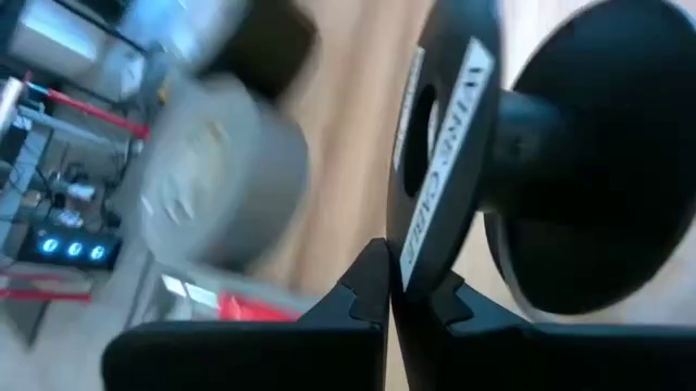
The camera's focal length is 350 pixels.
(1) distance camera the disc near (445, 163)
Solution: From the lens, the disc near (445, 163) is about 6.3 cm away.
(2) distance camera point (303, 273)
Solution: From the lens, point (303, 273) is about 23.5 cm away.
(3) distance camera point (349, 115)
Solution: From the lens, point (349, 115) is about 26.2 cm away.
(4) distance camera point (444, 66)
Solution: From the lens, point (444, 66) is about 7.2 cm away.
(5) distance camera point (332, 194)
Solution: From the lens, point (332, 194) is about 24.4 cm away.
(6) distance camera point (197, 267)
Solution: From the lens, point (197, 267) is about 22.8 cm away.
